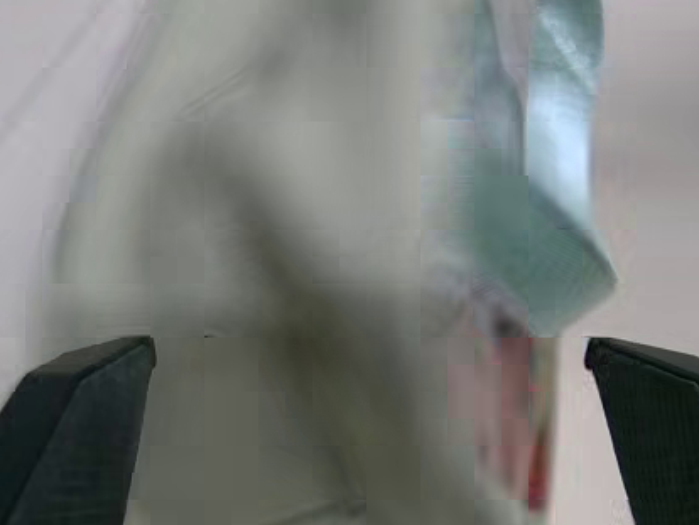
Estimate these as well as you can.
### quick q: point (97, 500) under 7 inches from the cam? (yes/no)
yes

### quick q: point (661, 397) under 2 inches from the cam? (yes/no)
no

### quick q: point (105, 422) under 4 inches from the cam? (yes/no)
yes

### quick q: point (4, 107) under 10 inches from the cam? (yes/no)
no

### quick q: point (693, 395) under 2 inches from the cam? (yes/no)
no

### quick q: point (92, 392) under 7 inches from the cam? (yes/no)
yes

